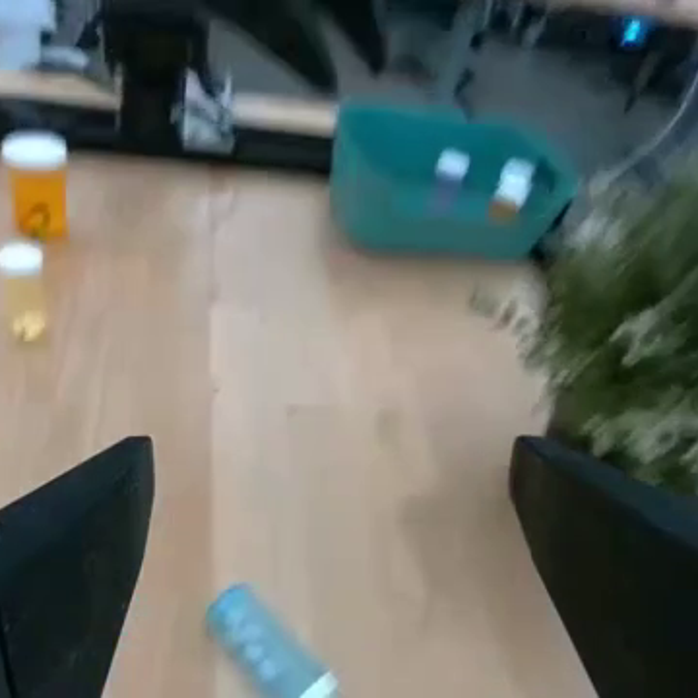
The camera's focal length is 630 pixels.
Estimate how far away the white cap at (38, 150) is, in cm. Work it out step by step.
Real size: about 4.5 cm
Edges: (2, 150), (66, 150)
Size in pixels = 66 - 2 = 64 px
Distance = focal length * real size / size in pixels = 630 * 4.5 / 64 = 44.3 cm
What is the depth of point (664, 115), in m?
3.490
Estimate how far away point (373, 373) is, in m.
0.436
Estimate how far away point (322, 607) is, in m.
0.306
